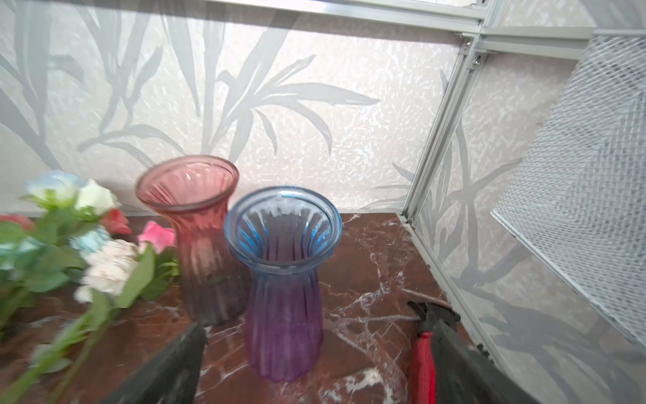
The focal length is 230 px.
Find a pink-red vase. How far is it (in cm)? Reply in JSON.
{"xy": [187, 187], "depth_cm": 27.7}
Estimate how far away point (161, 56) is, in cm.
39.2
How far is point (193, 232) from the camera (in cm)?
25.7
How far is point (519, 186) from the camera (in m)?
0.265
